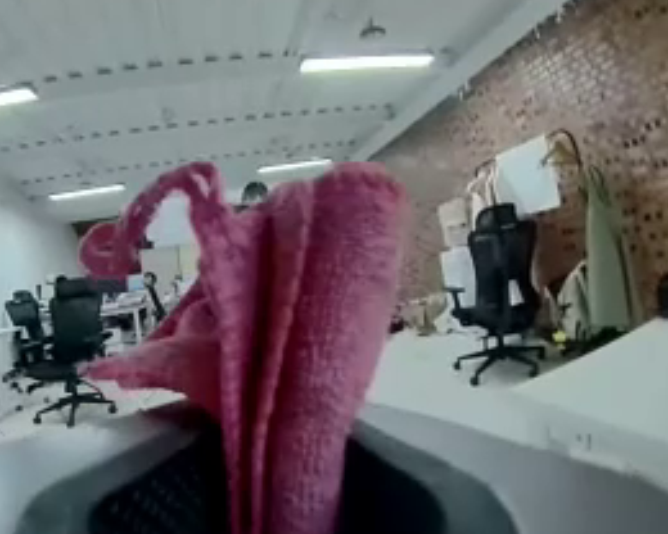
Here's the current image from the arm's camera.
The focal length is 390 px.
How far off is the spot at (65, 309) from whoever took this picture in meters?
approximately 3.01 m
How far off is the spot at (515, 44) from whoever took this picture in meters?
approximately 2.88 m
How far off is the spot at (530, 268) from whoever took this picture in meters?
approximately 2.51 m
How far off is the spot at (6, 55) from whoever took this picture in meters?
approximately 2.08 m
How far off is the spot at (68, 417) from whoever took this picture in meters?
approximately 2.67 m
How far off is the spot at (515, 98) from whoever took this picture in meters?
approximately 3.07 m
